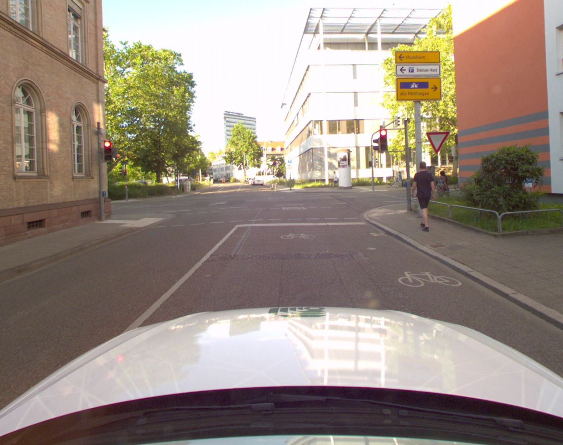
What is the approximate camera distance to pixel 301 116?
55.5m

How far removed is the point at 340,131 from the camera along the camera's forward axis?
5058 cm

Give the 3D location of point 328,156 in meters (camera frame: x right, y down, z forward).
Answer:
(6.60, -8.93, 46.42)

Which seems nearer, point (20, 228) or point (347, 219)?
point (20, 228)

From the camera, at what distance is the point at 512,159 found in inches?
316

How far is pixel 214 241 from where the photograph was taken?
8.76m

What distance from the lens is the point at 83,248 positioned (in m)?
8.94

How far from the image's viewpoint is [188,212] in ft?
56.9

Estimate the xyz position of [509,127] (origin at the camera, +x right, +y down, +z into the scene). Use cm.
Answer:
(903, -369, 1298)

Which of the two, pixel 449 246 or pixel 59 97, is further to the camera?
pixel 59 97

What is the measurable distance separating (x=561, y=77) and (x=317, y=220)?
9234 mm

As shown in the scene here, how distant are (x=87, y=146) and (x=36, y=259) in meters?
7.54

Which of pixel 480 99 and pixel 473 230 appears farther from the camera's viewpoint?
pixel 480 99

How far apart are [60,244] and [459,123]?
16.9 meters

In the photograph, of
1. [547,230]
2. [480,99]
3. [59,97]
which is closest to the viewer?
[547,230]

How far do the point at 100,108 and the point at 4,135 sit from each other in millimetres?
5847

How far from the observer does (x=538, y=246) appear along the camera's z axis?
649cm

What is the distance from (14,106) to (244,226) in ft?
23.7

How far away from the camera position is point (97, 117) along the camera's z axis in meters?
14.3

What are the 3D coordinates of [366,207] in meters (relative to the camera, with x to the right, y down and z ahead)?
(4.04, -0.74, 16.16)

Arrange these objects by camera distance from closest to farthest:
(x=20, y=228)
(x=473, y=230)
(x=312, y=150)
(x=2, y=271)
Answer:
(x=2, y=271), (x=473, y=230), (x=20, y=228), (x=312, y=150)

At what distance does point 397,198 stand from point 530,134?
9.19m

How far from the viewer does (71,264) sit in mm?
7600
